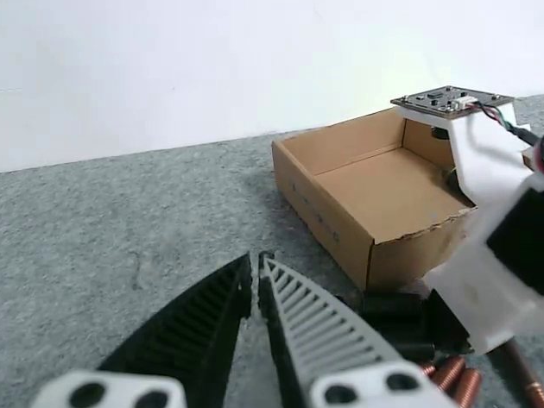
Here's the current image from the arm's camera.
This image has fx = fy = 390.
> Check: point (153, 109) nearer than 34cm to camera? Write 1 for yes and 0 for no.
0
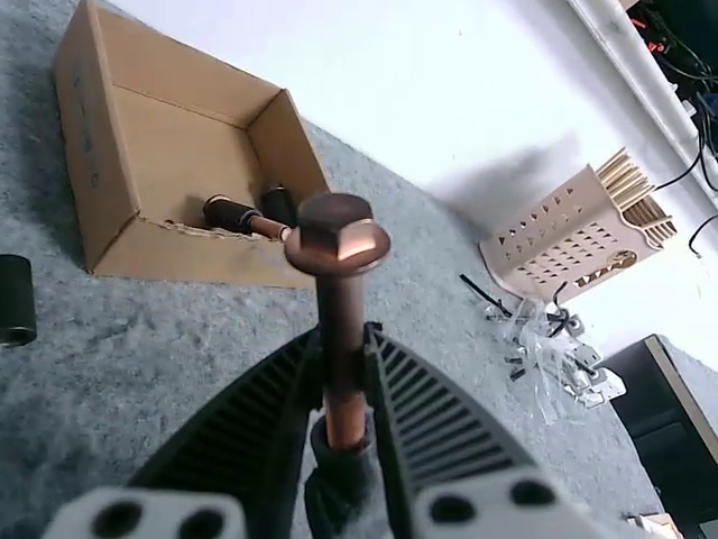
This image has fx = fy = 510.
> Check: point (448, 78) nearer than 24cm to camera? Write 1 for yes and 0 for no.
0
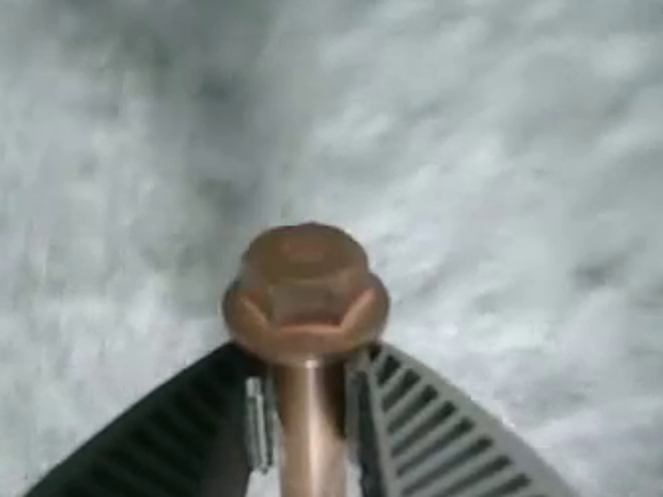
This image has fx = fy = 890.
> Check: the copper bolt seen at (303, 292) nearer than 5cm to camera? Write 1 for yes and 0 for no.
0
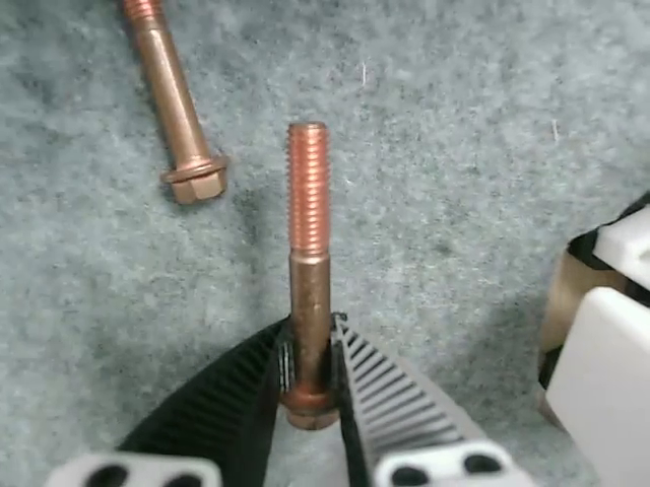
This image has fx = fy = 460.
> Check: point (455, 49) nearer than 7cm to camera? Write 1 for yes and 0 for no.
0
